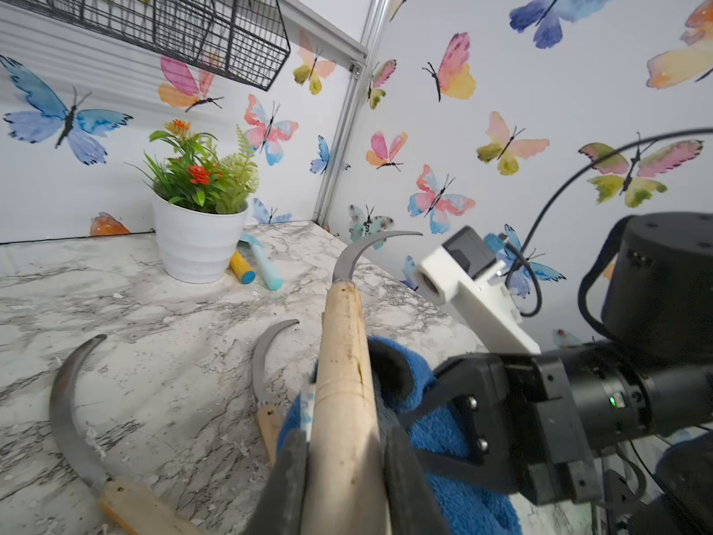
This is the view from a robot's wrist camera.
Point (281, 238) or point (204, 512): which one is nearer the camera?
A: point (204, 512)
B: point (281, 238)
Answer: A
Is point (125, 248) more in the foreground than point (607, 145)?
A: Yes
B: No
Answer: A
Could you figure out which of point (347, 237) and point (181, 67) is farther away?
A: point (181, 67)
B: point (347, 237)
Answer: B
